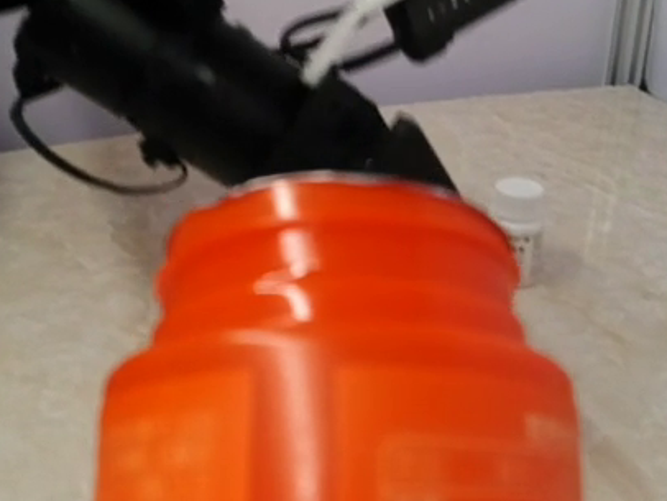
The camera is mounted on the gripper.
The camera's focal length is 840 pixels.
Question: If I drew a straight line from the spot at pixel <280, 265> to the spot at pixel <124, 381>, how long would it be, in cm? Number only.
Answer: 1.9

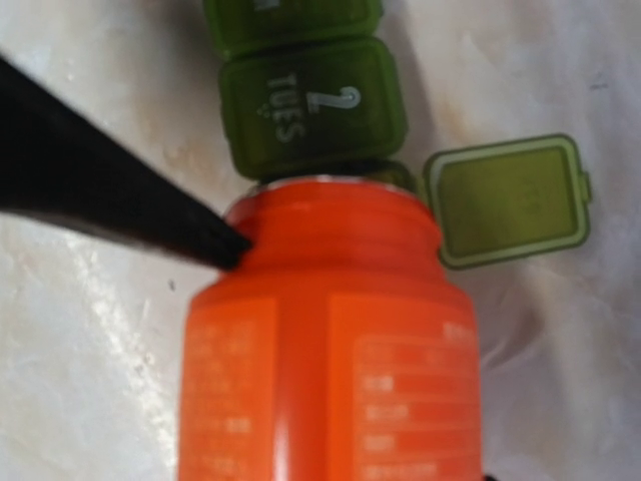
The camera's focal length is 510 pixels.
Question: If I drew a straight line from the spot at pixel <199, 215> to the spot at pixel <274, 276>, how long would it be, in cm? Number only.
Answer: 1.3

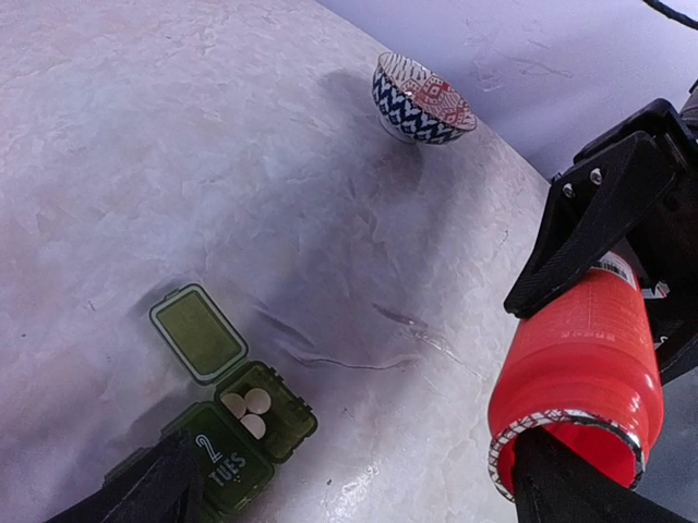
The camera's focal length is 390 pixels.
Question: If I drew a straight line from the spot at pixel <661, 121> to the spot at pixel <185, 248>, how long would it be, in cm? Number only.
Answer: 23.2

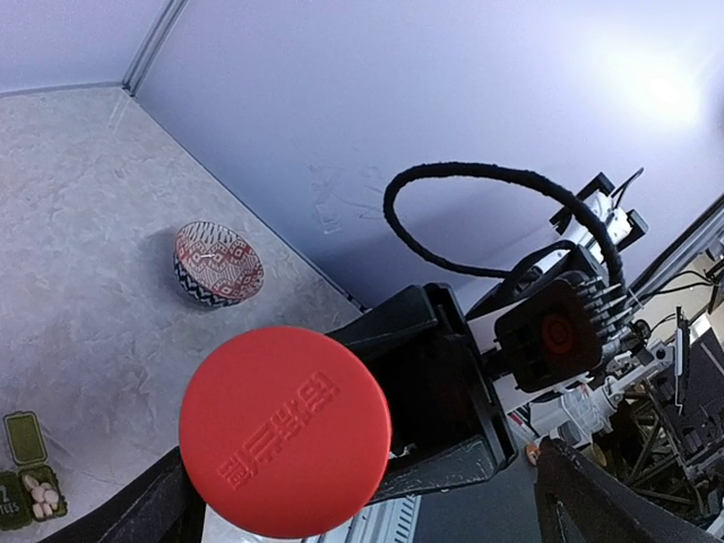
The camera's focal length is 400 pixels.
Question: If I drew a straight line from the spot at pixel <292, 78> to the spot at pixel <657, 410>, how long would it be, in cm? Number only.
Answer: 431.7

